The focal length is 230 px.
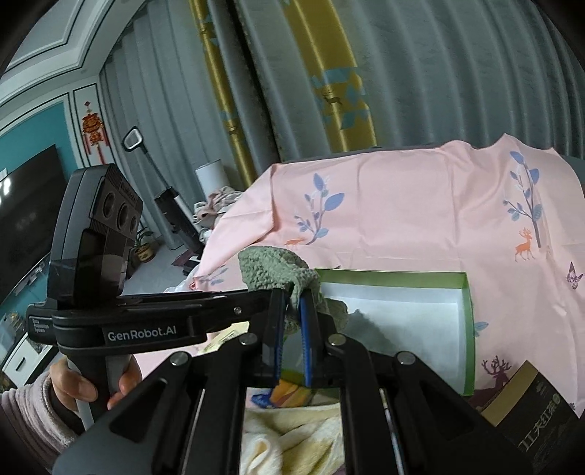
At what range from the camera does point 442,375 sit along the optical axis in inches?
8.45

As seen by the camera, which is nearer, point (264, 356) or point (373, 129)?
point (264, 356)

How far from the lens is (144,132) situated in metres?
1.42

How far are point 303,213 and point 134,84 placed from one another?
1.96m

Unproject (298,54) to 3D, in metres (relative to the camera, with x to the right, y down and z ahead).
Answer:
(0.020, -0.858, 0.786)

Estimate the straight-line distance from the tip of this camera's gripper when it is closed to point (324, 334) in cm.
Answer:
4.5

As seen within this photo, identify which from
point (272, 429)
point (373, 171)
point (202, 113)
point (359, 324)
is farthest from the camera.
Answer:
point (202, 113)

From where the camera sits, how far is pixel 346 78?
75.6cm

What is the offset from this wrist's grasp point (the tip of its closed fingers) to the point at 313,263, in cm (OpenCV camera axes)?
(4.4, 2.1, 39.3)

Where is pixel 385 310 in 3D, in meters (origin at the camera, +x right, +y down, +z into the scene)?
(0.160, 0.125, 0.354)

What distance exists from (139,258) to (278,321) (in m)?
2.48

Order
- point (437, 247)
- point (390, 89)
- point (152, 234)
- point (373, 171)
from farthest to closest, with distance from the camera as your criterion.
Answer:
1. point (152, 234)
2. point (390, 89)
3. point (373, 171)
4. point (437, 247)

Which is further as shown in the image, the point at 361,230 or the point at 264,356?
the point at 361,230

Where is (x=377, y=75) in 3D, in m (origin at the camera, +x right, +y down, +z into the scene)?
(0.339, -0.667, 0.687)

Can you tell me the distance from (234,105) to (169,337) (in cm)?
125.2

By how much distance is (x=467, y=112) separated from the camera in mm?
582

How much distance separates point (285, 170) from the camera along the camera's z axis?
0.71 meters

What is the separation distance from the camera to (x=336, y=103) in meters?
0.81

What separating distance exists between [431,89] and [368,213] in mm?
642

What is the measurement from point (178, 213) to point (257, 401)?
1299mm

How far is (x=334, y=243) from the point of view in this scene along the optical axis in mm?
588

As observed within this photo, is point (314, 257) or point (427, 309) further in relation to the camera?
point (314, 257)

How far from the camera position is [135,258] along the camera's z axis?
6.345ft

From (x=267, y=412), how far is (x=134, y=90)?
2.25 meters

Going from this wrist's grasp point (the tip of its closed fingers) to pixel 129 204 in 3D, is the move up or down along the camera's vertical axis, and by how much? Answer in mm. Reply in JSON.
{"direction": "up", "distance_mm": 61}

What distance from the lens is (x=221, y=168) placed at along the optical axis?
3.792ft

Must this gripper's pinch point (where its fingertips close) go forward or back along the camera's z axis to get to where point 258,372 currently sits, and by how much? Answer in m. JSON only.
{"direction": "back", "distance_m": 0.064}
